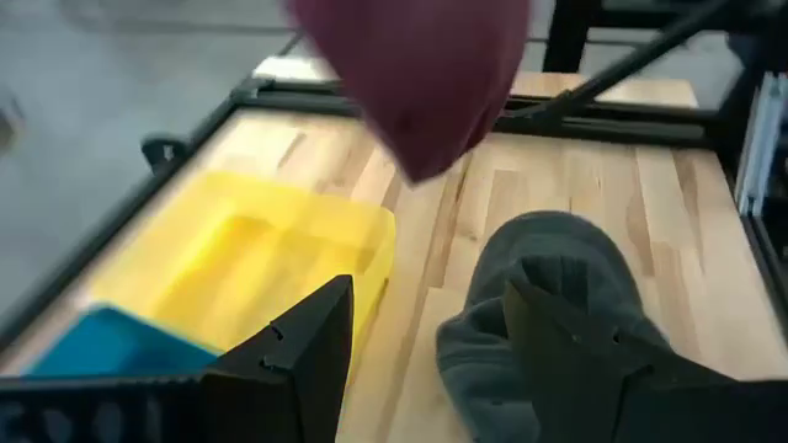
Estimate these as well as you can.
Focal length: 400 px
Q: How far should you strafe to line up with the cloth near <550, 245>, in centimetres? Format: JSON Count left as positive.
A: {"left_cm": -14.0}
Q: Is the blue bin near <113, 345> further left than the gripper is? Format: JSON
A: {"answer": true}
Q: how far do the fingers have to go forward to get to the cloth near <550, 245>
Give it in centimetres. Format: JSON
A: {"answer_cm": 26.5}
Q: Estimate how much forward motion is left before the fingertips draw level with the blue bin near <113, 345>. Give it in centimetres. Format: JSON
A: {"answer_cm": 21.5}
